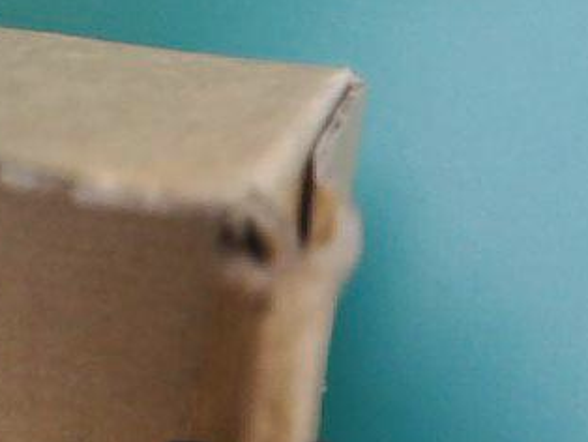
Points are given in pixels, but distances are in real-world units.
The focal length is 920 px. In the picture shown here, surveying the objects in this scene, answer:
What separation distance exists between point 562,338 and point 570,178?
0.117ft

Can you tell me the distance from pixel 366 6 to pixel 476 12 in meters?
0.025

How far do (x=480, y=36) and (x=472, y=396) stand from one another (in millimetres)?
82

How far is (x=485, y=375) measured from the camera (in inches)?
8.28

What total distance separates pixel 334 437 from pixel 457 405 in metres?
0.029

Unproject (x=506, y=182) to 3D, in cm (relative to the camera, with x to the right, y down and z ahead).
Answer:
(4.8, -0.9, 21.5)

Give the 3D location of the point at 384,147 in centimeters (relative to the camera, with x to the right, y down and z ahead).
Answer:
(2.1, -1.7, 21.8)

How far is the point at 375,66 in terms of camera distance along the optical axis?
0.220 meters

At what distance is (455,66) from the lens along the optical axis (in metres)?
0.218

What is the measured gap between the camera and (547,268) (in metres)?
0.212

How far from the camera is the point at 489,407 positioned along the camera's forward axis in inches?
8.23

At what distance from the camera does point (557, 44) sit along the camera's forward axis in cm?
21.5

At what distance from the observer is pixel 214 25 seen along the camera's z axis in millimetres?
228

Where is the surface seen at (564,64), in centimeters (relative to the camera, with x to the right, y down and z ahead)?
(6.0, -3.5, 21.5)

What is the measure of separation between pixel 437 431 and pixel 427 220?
0.048 m

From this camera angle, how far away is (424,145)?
0.713 ft

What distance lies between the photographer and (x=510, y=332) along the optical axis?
211 mm

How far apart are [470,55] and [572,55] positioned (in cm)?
2.2
